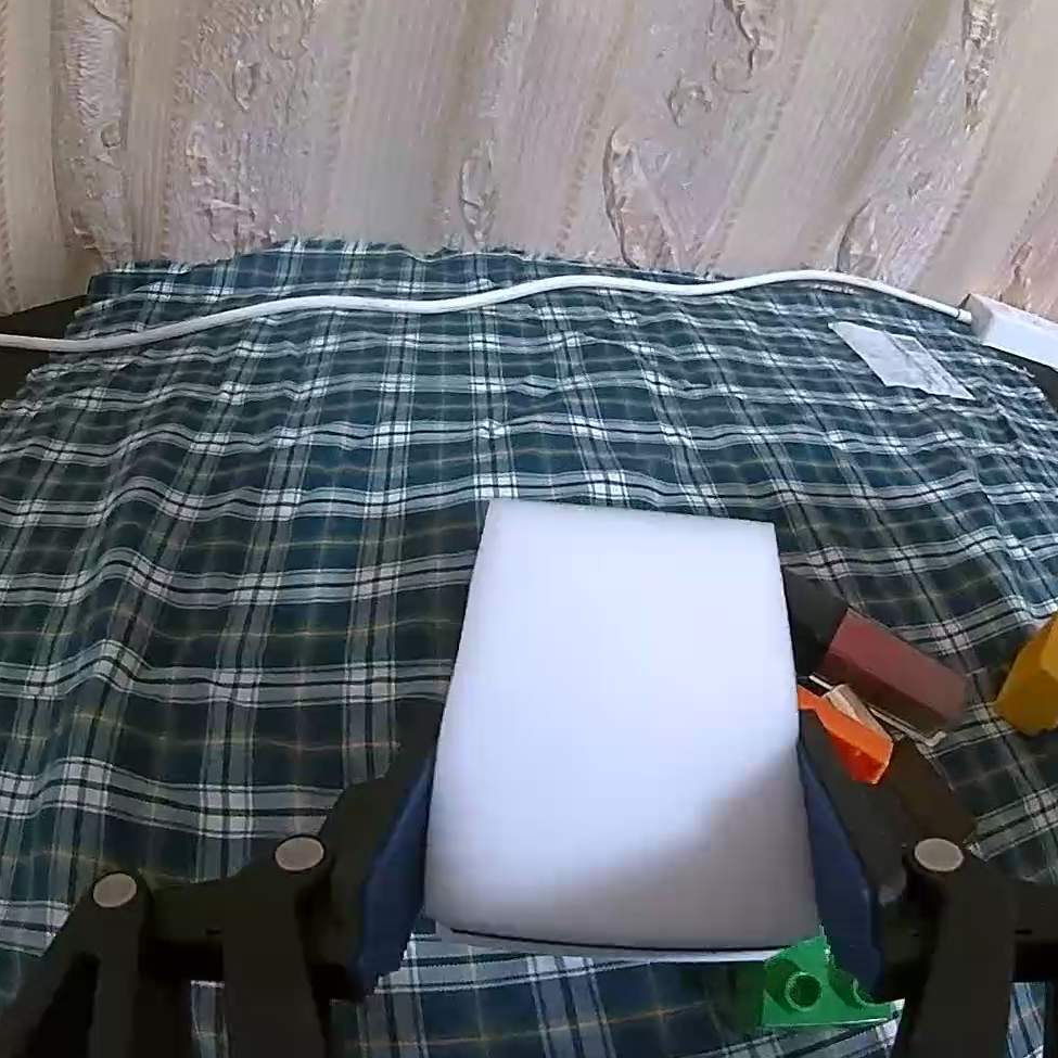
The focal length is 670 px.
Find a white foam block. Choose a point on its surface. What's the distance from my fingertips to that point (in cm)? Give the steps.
Where the fingertips would meet: pixel (611, 724), depth ≈ 13.1 cm
White foam block: pixel (614, 792), depth ≈ 9.7 cm
Forward = object depth - fingertip depth = 9.7 - 13.1 = -3.4 cm
Right of the fingertips ≈ 0.1 cm
Down from the fingertips ≈ 0.2 cm
Straight-line distance = √(forward² + right² + down²) = √((-3.4)² + 0.1² + 0.2²) = 3.4 cm
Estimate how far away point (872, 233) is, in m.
0.403
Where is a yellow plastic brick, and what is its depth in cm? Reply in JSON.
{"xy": [1048, 675], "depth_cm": 17.5}
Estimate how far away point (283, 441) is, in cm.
23.4
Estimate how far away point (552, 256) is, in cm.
39.2
